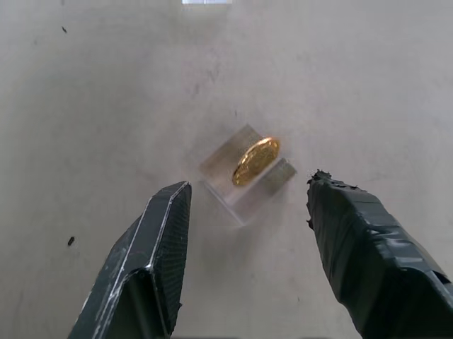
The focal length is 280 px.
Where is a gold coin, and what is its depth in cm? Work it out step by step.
Location: (258, 157)
Opposite edges: (233, 181), (277, 139)
Size in the image = √((277 − 233)² + (181 − 139)²) = 61 px
Real size ≈ 2.7 cm
Distance = focal length × real size ÷ size in the image = 280 × 2.7 ÷ 61 = 12.4 cm
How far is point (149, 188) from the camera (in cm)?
12.3
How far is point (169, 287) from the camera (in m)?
0.07
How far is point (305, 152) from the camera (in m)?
0.13
